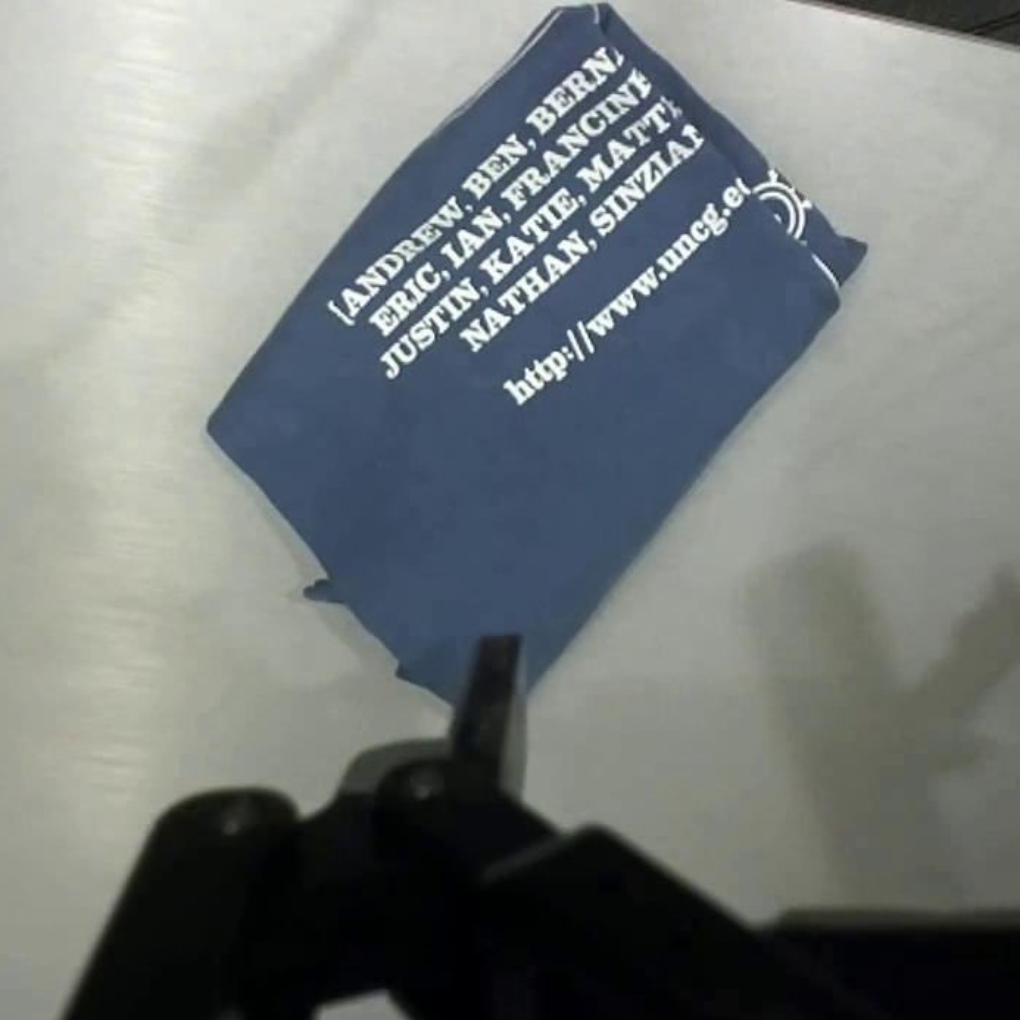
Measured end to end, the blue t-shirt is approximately 27.3 cm.
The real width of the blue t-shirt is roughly 18.4 cm.
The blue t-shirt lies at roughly 47.3 cm from the camera.
